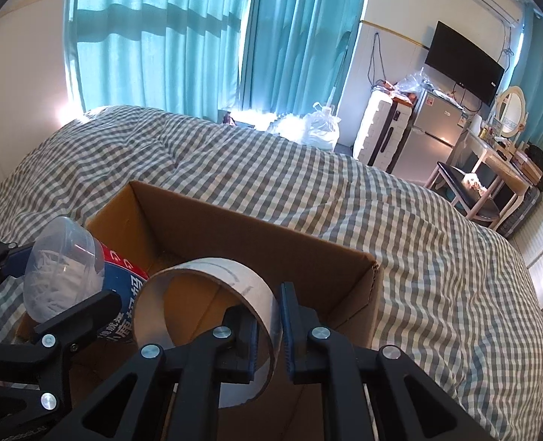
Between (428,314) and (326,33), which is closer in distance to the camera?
(428,314)

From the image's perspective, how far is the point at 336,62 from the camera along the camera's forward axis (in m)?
1.610

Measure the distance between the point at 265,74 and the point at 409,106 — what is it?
1280 millimetres

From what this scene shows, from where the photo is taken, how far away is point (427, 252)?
11.48 inches

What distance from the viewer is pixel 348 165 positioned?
16.26 inches

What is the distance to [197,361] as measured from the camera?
0.061 metres

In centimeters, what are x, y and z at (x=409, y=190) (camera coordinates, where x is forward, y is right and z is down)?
(36.0, 24.6, -5.6)

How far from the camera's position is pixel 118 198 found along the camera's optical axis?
17.5 cm

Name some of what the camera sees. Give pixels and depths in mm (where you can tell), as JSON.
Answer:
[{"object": "open box", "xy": [255, 223], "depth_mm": 164}, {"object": "cardboard ring", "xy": [210, 314]}]

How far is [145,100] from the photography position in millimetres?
945

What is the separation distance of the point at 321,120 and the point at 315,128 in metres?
0.068

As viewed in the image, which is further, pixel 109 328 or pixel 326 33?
pixel 326 33

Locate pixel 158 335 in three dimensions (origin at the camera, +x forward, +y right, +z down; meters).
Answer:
(0.111, -0.066, 0.067)

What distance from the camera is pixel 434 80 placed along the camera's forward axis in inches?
49.56

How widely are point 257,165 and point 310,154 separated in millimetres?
109

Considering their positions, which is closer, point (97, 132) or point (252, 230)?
point (252, 230)

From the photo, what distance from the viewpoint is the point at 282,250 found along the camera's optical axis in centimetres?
17.1

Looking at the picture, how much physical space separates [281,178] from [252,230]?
7.94 inches
